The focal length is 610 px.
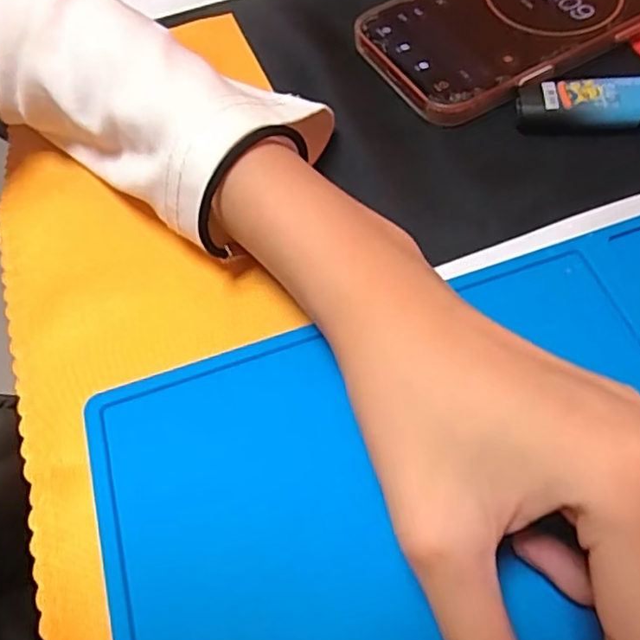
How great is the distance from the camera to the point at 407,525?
0.499 ft

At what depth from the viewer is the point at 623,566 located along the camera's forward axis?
131 millimetres

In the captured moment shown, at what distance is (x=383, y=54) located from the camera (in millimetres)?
281

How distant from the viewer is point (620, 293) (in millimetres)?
222

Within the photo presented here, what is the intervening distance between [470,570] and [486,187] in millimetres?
155

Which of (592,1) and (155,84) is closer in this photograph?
(155,84)

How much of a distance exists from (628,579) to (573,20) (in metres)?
0.25

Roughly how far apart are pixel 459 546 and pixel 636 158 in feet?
0.62

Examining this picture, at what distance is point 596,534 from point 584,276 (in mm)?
118

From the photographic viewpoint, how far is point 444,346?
16.3 centimetres

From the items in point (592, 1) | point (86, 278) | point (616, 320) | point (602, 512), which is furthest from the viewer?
point (592, 1)

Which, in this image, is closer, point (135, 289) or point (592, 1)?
point (135, 289)

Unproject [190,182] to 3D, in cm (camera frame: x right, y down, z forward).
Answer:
(-4.3, -4.6, 20.2)

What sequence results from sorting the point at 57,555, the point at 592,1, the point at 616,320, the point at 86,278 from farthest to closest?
the point at 592,1 > the point at 86,278 > the point at 616,320 > the point at 57,555

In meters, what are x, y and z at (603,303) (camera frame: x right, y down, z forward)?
(0.104, -0.006, 0.222)

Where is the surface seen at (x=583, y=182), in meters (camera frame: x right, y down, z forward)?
(0.108, -0.057, 0.245)

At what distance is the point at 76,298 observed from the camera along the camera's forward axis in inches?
9.42

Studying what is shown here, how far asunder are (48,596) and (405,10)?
28.3 centimetres

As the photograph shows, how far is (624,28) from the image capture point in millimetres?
277

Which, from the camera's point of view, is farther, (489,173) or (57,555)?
(489,173)

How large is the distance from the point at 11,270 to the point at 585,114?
0.803ft

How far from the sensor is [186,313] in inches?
9.17

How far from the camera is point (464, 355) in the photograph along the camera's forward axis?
0.527 ft
